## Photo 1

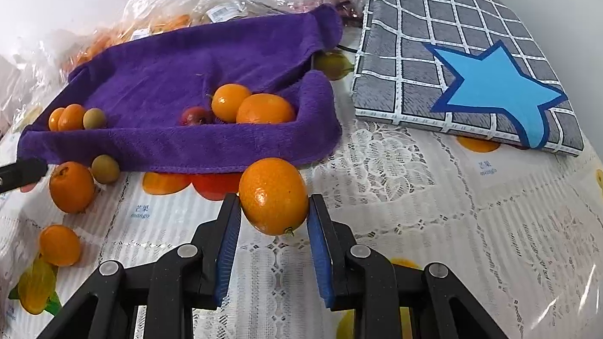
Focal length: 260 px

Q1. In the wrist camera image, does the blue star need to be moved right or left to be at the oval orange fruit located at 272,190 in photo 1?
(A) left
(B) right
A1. (A) left

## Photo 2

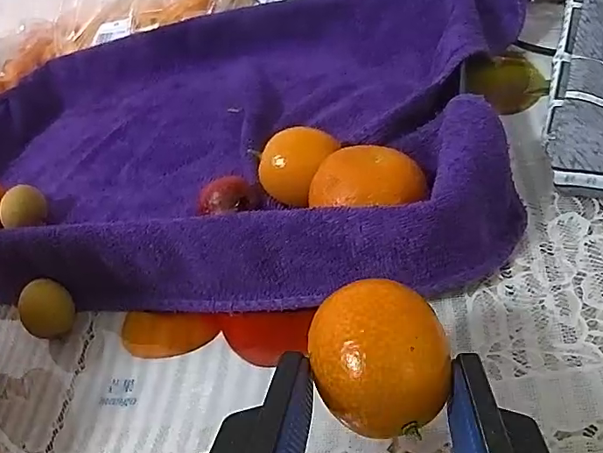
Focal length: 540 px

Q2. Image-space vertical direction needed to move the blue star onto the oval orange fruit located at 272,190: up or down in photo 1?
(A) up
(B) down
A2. (B) down

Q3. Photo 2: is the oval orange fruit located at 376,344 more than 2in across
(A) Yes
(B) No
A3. (B) No

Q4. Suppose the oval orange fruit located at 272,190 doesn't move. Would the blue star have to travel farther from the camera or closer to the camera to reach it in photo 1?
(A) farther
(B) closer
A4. (B) closer

